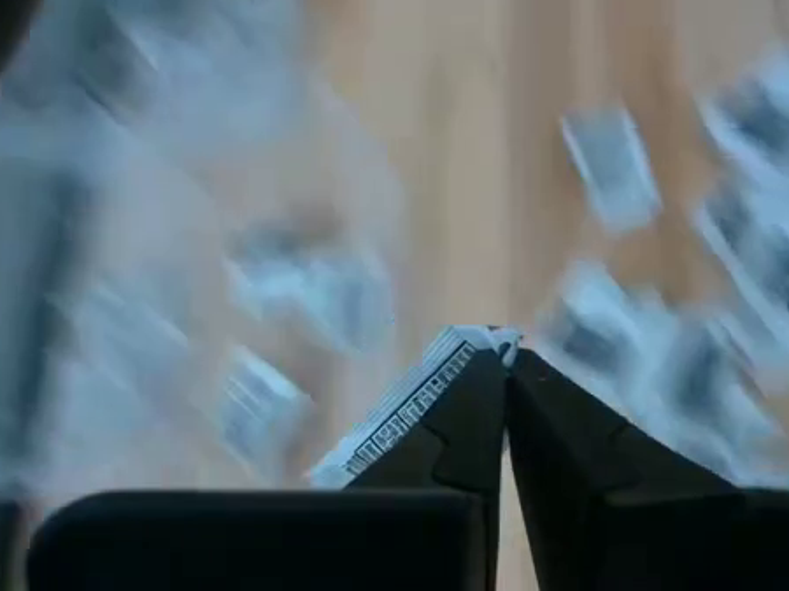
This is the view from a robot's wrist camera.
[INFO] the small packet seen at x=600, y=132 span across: 1.2 in
